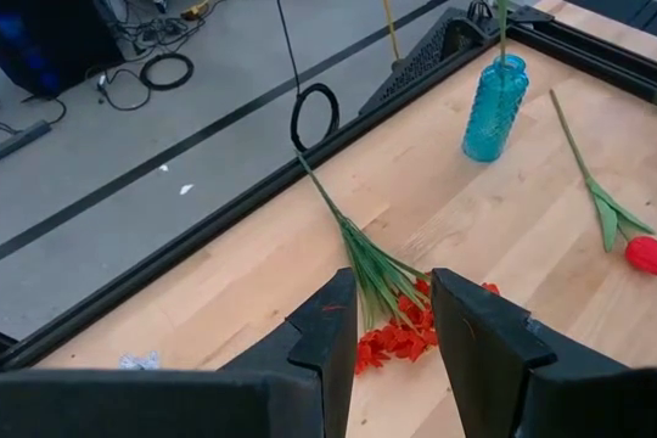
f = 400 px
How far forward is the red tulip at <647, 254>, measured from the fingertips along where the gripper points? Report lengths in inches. About 11.4 inches, forward only.
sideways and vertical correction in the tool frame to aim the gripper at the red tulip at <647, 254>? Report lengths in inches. Shift 12.0 inches to the right and 4.8 inches down.
